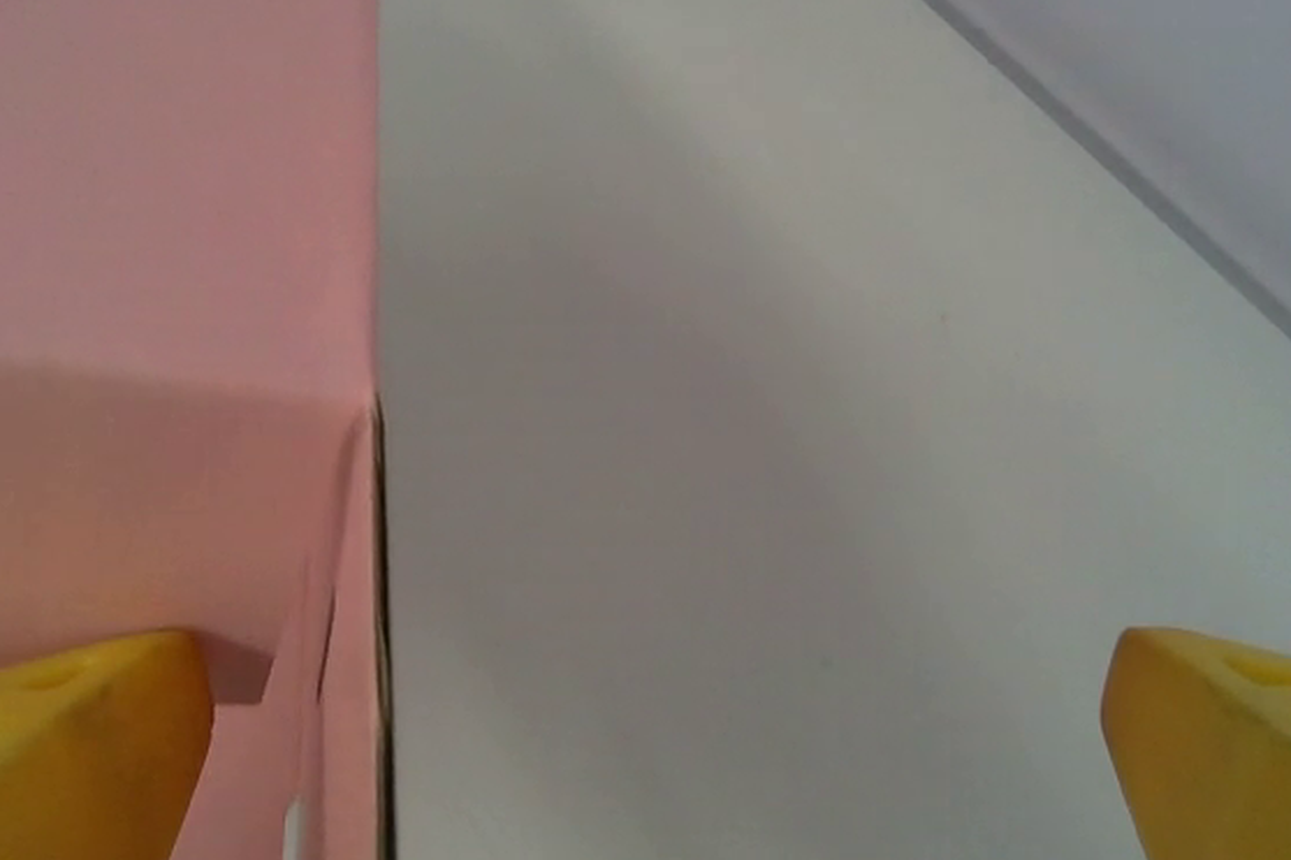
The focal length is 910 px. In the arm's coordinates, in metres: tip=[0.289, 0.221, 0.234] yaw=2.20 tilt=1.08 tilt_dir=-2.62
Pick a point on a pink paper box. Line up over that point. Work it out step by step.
Pink paper box: pixel (147, 427)
Spot straight below the gripper: (523, 856)
Gap right in the image ≈ -0.049 m
Gap up in the image ≈ 0.012 m
Image right, in the arm's axes = (cos(yaw), sin(yaw)) = (cos(2.20), sin(2.20)) = (-0.589, 0.808)
Image up, in the arm's axes = (-sin(yaw), cos(yaw)) = (-0.808, -0.589)
Move = gap right × image right + gap up × image up = -0.049 × (-0.589, 0.808) + 0.012 × (-0.808, -0.589) = (0.019, -0.047) m
Target = tip + move = (0.289, 0.221) + (0.019, -0.047) = (0.308, 0.174) m
Length of the move = √(0.019² + (-0.047)²) = 0.051 m
Lined up before the move (within 0.02 m)? 0.051 ≥ 0.02, so no
